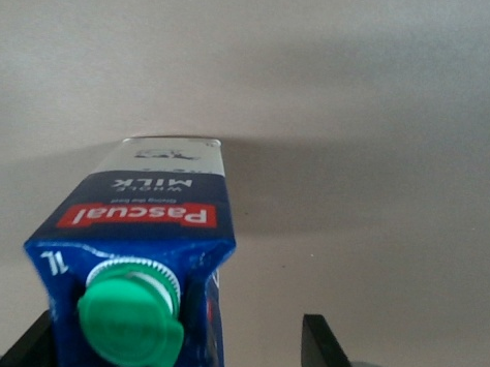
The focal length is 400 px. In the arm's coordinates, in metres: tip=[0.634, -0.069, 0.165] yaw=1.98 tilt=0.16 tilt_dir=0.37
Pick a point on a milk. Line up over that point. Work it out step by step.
Milk: pixel (148, 242)
Going straight down, the gripper lands at: (184, 335)
Gap right in the picture ≈ -0.010 m
Gap up in the picture ≈ 0.048 m
Picture right, in the arm's axes = (cos(yaw), sin(yaw)) = (cos(1.98), sin(1.98)) = (-0.398, 0.917)
Picture up, in the arm's axes = (-sin(yaw), cos(yaw)) = (-0.917, -0.398)
Move = gap right × picture right + gap up × picture up = -0.010 × (-0.398, 0.917) + 0.048 × (-0.917, -0.398) = (-0.040, -0.028) m
Target = tip + move = (0.634, -0.069) + (-0.040, -0.028) = (0.594, -0.097) m
Distance to move = √((-0.040)² + (-0.028)²) = 0.049 m
Lined up already (within 0.02 m)? 0.049 ≥ 0.02, so no
